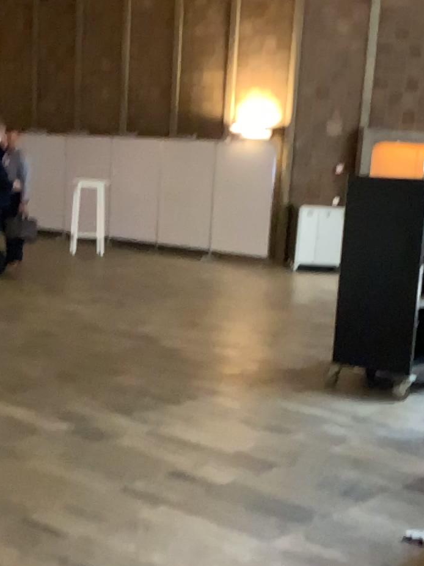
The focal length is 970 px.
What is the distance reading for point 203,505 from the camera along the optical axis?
4.32m

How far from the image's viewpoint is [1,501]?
422cm

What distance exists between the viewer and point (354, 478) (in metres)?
4.85

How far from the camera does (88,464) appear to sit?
4769 mm
